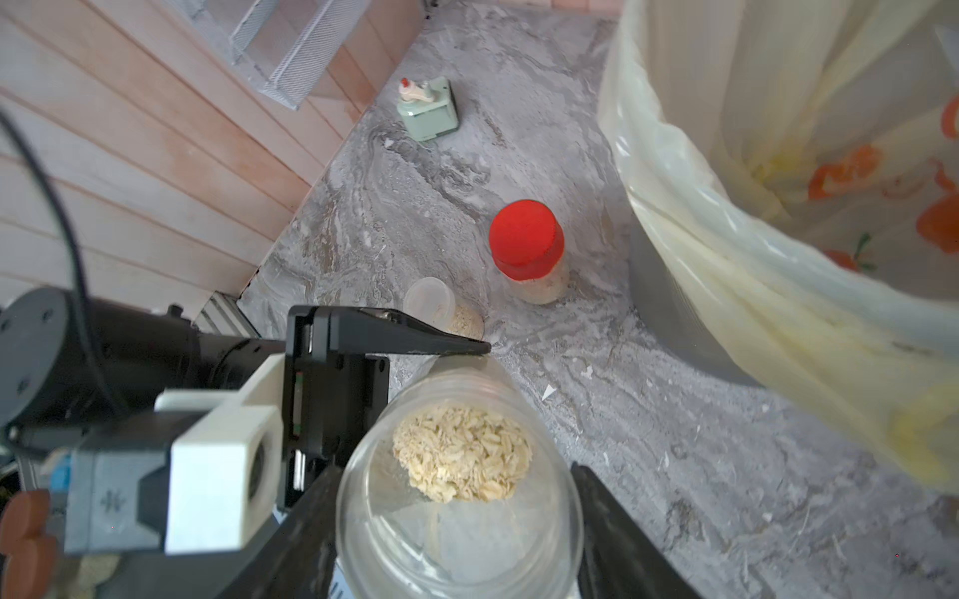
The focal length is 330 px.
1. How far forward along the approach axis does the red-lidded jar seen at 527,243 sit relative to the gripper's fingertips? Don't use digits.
two hundred thirty-five millimetres
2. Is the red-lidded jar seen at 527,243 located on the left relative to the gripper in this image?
no
